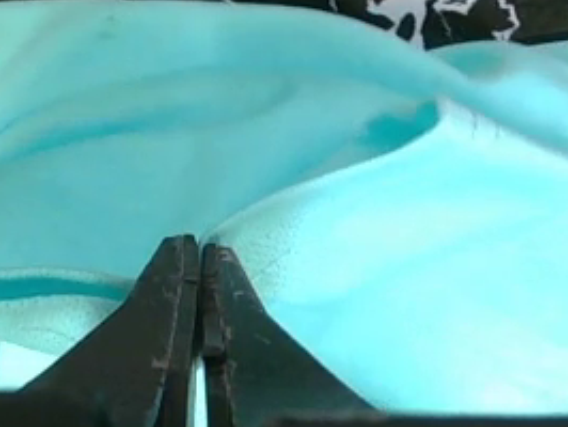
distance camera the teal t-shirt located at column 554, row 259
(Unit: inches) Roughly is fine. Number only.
10
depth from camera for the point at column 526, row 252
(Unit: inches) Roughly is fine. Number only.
10
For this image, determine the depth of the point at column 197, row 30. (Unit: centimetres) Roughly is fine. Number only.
24
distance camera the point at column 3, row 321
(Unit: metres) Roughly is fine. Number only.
0.19
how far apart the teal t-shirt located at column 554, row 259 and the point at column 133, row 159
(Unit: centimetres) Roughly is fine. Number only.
13
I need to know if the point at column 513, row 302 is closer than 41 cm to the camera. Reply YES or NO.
YES
